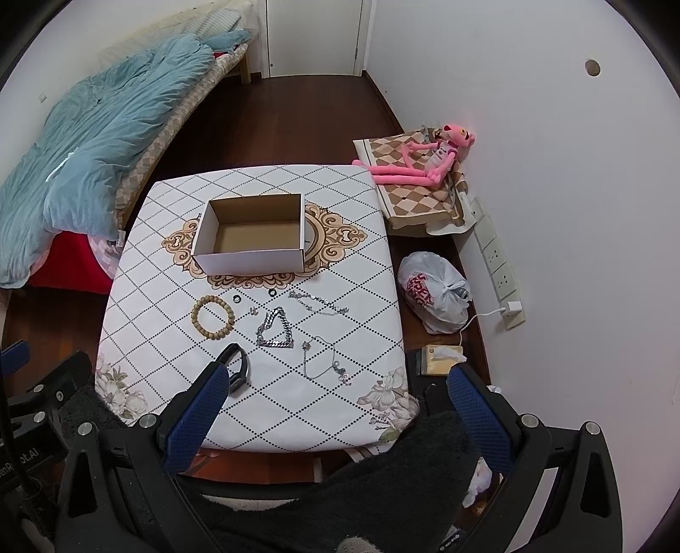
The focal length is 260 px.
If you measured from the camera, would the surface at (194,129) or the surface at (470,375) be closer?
surface at (470,375)
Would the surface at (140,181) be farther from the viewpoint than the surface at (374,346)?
Yes
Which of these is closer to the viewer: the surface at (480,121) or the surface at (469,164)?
surface at (480,121)
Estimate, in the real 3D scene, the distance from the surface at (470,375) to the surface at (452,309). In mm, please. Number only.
748
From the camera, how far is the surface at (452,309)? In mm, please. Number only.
774
